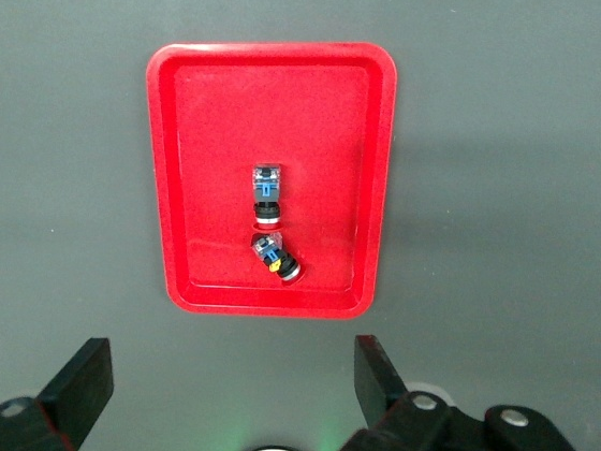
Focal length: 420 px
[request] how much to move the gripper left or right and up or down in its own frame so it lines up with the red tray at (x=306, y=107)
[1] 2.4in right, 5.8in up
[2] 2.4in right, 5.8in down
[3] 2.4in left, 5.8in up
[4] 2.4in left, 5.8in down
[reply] 1
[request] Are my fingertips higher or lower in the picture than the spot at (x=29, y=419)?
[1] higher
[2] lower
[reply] 1
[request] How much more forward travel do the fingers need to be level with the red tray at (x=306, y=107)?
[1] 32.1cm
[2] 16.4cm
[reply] 1
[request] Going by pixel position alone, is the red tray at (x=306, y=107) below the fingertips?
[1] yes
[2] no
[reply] 2
